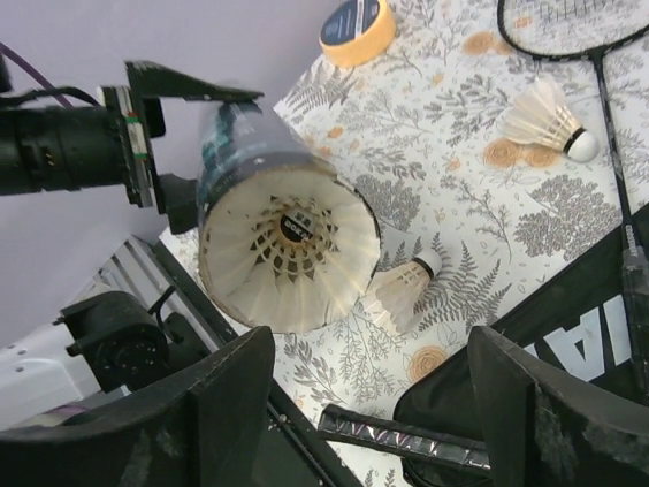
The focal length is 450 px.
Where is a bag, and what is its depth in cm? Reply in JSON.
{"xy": [571, 322], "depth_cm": 36.3}
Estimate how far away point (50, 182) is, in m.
0.305
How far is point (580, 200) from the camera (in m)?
0.411
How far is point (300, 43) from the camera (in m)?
0.718
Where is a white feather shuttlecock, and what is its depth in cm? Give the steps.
Pixel: (290, 244)
Opposite edges: (200, 250), (379, 250)
Apparent size = 379 − 200 = 179 px
Actual size ≈ 6.4 cm
Depth = focal length × actual size / apparent size = 450 × 6.4 / 179 = 16.1 cm
